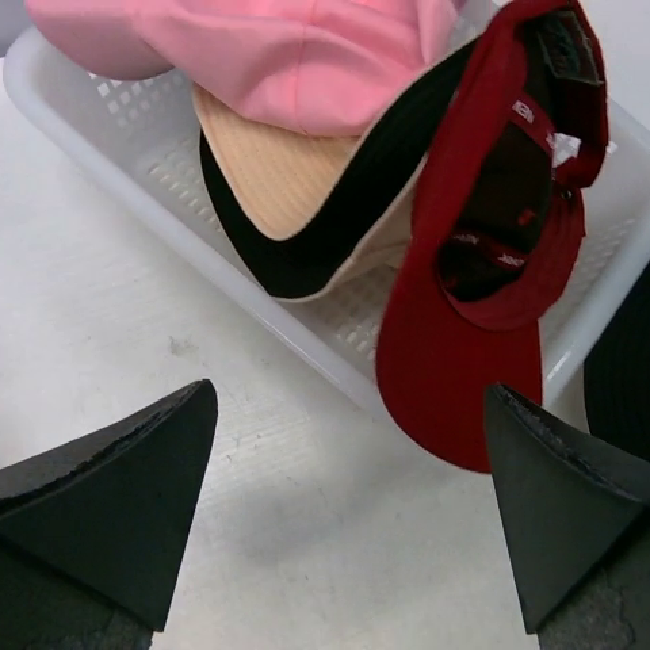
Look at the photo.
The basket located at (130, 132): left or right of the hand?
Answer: left
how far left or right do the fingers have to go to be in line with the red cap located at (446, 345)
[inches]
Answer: right 1.5 in
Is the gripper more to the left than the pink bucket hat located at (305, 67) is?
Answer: nope
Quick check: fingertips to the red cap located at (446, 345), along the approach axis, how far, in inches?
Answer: 2.4 in
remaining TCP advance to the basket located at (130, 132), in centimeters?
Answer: 25.6 cm
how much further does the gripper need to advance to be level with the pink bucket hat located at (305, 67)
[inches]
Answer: 7.5 in
